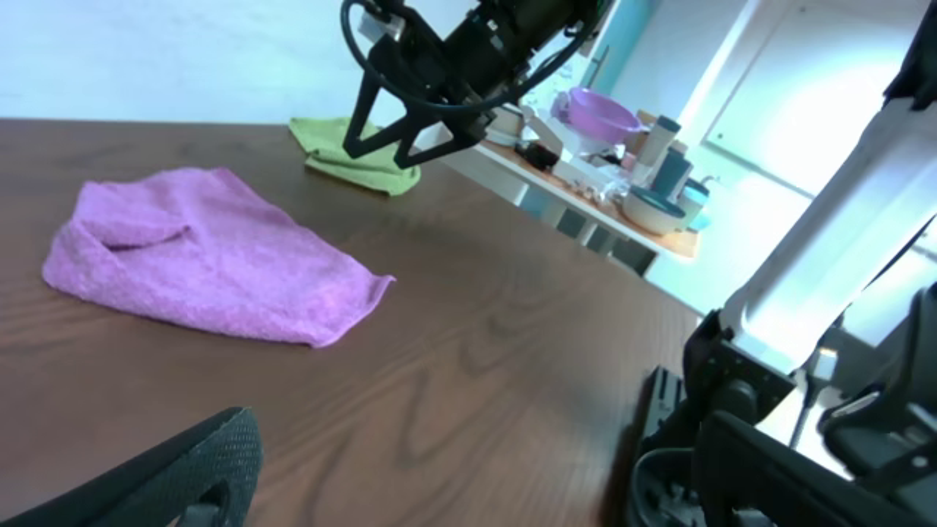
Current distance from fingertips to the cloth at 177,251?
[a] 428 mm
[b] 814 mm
[a] 428 mm

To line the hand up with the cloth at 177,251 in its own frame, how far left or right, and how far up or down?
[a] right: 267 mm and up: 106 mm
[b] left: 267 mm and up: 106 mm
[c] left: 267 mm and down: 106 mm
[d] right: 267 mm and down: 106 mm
[c] left: 267 mm and down: 106 mm

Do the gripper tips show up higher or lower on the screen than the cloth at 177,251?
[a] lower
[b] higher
[a] lower

